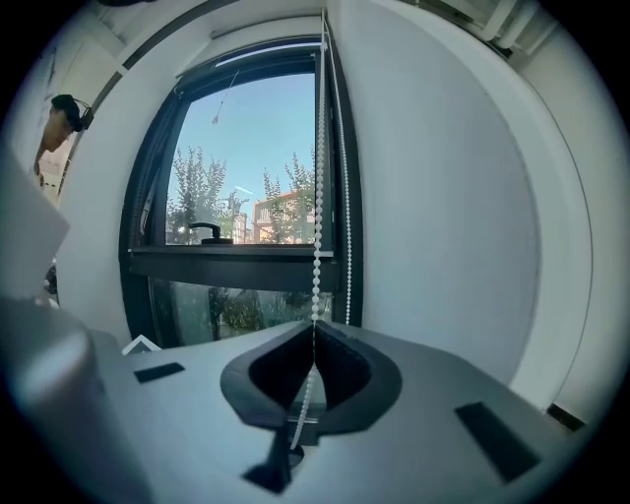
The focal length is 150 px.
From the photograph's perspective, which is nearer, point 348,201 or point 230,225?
point 348,201

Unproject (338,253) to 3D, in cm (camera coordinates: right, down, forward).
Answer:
(4.4, 0.7, 29.0)

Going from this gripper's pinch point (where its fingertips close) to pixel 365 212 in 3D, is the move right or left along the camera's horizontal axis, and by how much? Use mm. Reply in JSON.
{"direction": "right", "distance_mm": 94}

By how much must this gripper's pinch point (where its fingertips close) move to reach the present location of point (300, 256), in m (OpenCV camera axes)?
(-0.023, -0.040, 0.188)

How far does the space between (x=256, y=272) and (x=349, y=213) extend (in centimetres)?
22.2

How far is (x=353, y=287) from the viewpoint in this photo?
247 mm

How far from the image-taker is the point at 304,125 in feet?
1.154

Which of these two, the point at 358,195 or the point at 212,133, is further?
the point at 212,133

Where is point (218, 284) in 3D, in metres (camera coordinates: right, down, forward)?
(-0.228, 0.082, 0.306)

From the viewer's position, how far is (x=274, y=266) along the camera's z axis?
0.300 meters

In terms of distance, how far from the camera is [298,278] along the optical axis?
298mm

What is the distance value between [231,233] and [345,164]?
35.1 centimetres

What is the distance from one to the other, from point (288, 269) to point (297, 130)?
15.06 inches

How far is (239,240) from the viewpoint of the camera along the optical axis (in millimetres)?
400

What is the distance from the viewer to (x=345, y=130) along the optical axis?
0.253 meters

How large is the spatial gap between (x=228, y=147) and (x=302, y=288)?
46.1cm

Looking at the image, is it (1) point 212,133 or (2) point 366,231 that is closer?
(2) point 366,231

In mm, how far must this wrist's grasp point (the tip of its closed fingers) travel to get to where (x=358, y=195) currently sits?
224

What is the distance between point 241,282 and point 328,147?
35.4cm

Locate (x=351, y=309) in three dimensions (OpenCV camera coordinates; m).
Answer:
(0.063, 0.104, 0.245)

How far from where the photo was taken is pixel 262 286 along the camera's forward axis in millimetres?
302

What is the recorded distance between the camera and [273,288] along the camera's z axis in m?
0.301

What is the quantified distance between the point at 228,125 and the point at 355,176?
1.457 feet

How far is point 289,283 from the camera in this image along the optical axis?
299 mm
